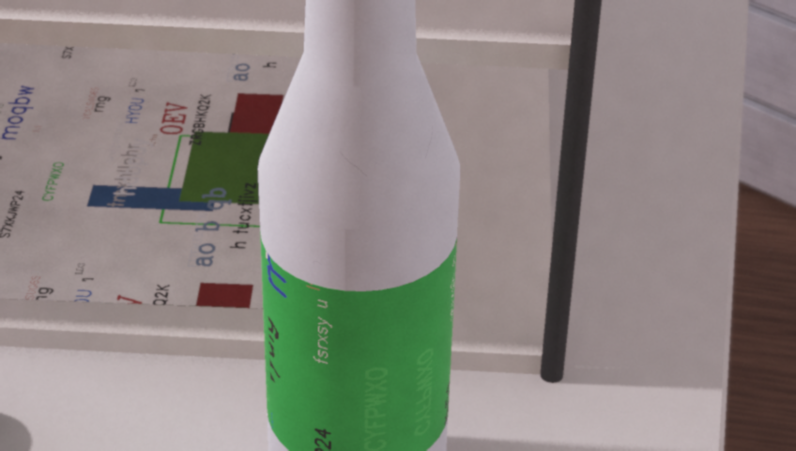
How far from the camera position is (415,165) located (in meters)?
0.503

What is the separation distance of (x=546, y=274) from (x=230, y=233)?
127 mm

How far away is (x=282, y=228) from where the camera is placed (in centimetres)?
51.5

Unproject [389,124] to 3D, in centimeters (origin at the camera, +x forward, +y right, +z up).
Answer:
(49.5, -0.2, 2.8)

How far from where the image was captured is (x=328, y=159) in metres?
0.498

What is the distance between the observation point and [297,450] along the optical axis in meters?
0.567

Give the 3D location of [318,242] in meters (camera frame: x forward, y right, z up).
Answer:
(0.509, -0.023, -0.005)

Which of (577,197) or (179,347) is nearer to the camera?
(577,197)

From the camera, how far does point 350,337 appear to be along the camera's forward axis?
528 mm

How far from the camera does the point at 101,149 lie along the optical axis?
75.1 centimetres

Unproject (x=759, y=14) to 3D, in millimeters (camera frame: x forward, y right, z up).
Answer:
(1967, 402, 234)

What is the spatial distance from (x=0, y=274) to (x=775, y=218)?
1.497 metres

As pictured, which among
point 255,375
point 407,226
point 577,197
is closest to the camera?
point 407,226

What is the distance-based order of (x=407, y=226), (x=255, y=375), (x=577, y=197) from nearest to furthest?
(x=407, y=226)
(x=577, y=197)
(x=255, y=375)

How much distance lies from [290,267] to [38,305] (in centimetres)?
18.3

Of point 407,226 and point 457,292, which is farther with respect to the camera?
point 457,292

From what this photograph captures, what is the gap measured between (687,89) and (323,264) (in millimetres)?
346

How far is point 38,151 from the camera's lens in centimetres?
74.9

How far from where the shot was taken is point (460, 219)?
2.357ft

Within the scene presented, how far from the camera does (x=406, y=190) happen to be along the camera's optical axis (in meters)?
0.503

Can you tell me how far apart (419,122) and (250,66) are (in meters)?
0.315

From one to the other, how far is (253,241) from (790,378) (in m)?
1.240

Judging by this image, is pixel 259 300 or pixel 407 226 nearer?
pixel 407 226
